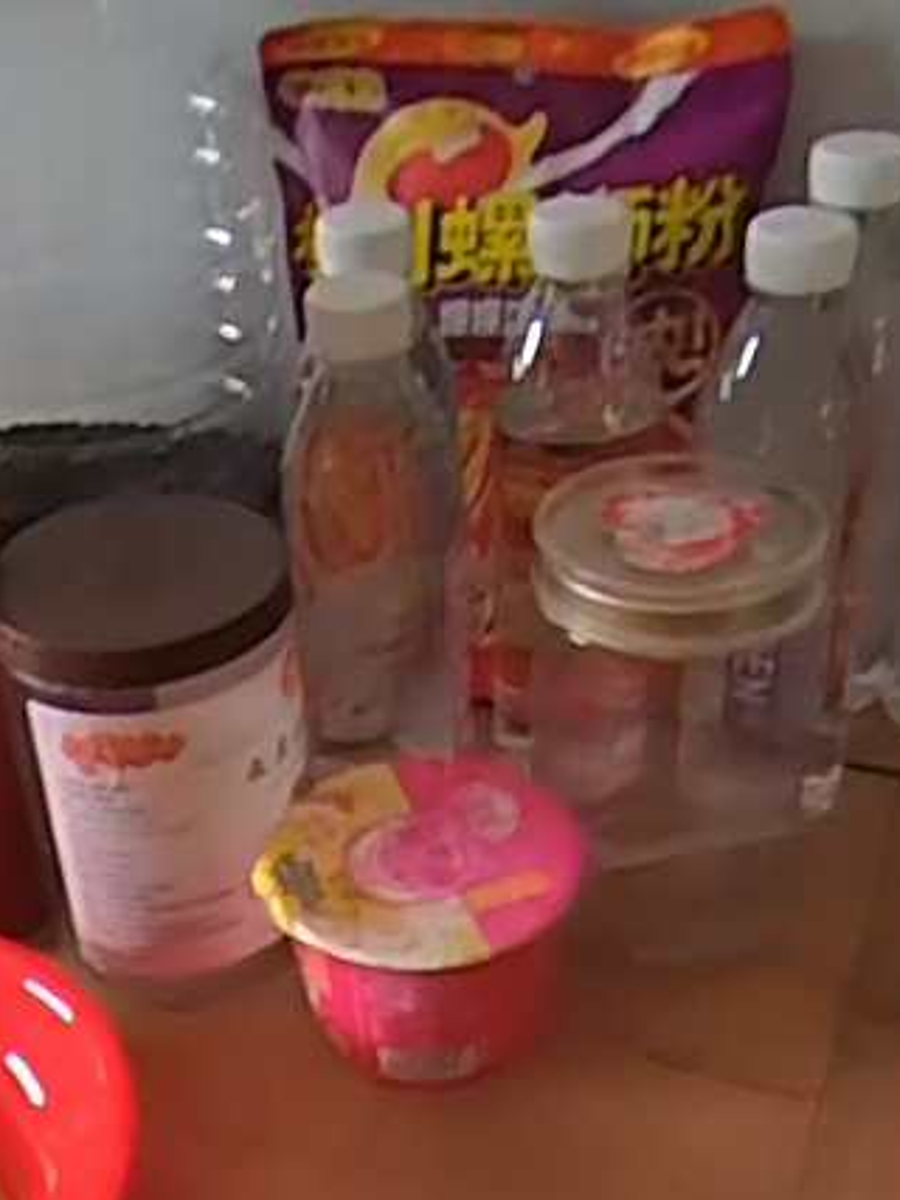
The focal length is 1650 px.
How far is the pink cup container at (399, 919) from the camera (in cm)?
53.4
